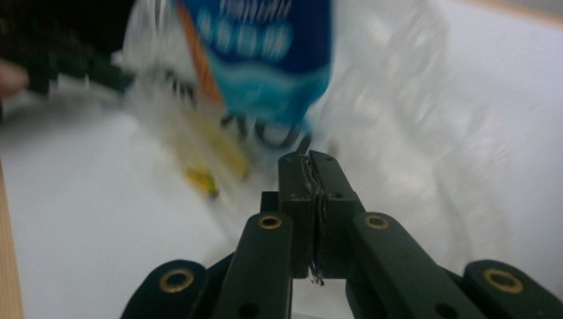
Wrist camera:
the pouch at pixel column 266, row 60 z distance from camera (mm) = 155
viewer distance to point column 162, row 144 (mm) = 247
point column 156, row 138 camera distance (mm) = 253
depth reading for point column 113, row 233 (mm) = 199
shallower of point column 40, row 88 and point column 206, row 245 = point column 206, row 245
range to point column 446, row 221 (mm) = 180
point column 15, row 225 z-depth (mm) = 211
